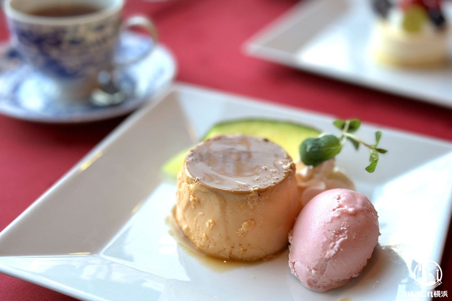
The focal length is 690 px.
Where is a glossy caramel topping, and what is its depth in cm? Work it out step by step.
Location: (238, 163)
Opposite edges: (185, 162), (294, 165)
Apparent size = √((294 − 185)² + (165 − 162)²) = 109 px
Actual size ≈ 5.8 cm
Distance = focal length × actual size / apparent size = 690 × 5.8 / 109 = 36.7 cm
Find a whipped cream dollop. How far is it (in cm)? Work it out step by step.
Location: (319, 180)
Opposite edges: (297, 183), (346, 176)
Apparent size = √((346 − 297)² + (183 − 176)²) = 49 px
Actual size ≈ 2.7 cm
Distance = focal length × actual size / apparent size = 690 × 2.7 / 49 = 38.0 cm
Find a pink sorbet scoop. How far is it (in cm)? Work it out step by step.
Location: (333, 239)
Opposite edges: (306, 286), (359, 193)
Apparent size = √((359 − 306)² + (286 − 193)²) = 107 px
Actual size ≈ 5.2 cm
Distance = focal length × actual size / apparent size = 690 × 5.2 / 107 = 33.5 cm
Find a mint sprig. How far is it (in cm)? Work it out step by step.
Location: (336, 143)
Opposite edges: (300, 148), (379, 141)
Apparent size = √((379 − 300)² + (148 − 141)²) = 79 px
Actual size ≈ 4.3 cm
Distance = focal length × actual size / apparent size = 690 × 4.3 / 79 = 37.6 cm
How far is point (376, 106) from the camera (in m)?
0.493
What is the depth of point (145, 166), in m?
0.407
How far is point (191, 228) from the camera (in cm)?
36.2
